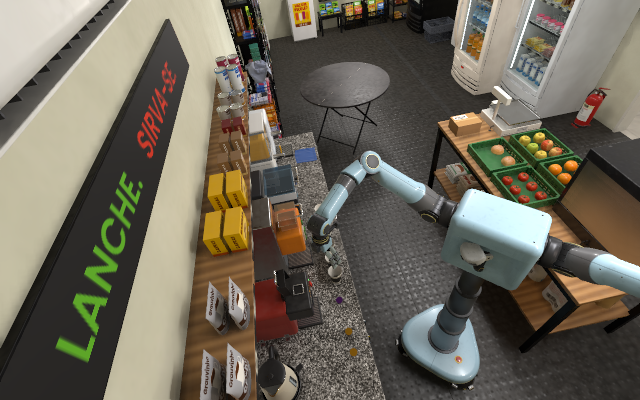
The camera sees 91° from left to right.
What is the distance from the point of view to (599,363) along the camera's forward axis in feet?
7.020

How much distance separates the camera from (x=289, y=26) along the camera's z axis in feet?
21.944

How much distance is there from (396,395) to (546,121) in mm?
3684

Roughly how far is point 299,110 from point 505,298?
3.568 m

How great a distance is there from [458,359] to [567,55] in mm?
3339

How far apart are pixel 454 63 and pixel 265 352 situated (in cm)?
477.5

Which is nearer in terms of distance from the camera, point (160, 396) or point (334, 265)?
point (160, 396)

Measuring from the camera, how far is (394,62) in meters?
5.416

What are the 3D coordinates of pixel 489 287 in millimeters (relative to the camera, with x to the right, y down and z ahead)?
(1389, 717, 2582)

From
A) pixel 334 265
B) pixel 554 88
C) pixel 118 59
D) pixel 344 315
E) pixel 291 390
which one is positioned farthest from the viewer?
pixel 554 88

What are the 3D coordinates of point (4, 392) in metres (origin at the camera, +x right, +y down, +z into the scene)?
(-0.425, 0.259, 0.424)

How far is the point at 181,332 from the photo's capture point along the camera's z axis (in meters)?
0.980

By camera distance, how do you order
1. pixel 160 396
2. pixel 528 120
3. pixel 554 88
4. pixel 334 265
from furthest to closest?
pixel 554 88, pixel 528 120, pixel 334 265, pixel 160 396

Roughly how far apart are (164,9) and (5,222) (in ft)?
4.415

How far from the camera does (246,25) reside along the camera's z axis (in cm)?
386.6

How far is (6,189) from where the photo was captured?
0.509 metres

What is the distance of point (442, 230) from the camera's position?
300.7 centimetres

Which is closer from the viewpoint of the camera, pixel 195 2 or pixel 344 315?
pixel 344 315

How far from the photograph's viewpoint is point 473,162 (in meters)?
2.373

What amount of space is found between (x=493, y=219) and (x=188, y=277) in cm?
112.1

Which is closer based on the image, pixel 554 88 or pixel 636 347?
pixel 636 347

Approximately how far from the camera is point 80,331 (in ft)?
1.871

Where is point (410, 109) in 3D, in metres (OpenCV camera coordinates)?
(1.269, -1.269, 4.417)
